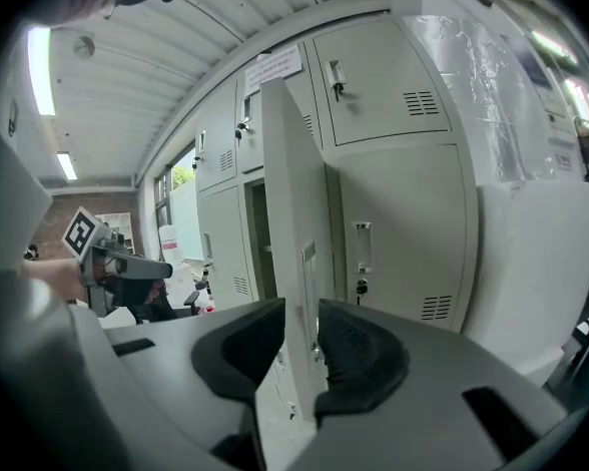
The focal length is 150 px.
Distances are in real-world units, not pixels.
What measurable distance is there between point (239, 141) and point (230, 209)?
9.05 inches

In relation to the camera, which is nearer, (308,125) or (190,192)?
(308,125)

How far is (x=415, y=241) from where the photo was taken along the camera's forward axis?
9.98 inches

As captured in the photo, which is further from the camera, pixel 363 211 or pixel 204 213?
pixel 204 213

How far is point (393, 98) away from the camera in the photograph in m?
0.22

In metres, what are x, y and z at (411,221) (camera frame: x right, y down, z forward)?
(0.232, -0.025, 0.253)

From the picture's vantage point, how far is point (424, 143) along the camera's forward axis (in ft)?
0.70

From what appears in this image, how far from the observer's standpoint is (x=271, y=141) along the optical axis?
10.4 cm

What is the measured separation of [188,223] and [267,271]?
235.5 cm

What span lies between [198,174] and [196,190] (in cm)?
7.2

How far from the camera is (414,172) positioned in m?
0.23

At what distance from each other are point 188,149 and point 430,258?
3040 millimetres

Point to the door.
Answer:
(289, 195)

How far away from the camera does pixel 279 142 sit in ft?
0.34

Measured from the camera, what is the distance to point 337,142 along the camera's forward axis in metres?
0.30

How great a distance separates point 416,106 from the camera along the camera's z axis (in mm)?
200

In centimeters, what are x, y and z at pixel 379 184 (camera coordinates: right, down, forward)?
(17.3, -10.3, 27.3)
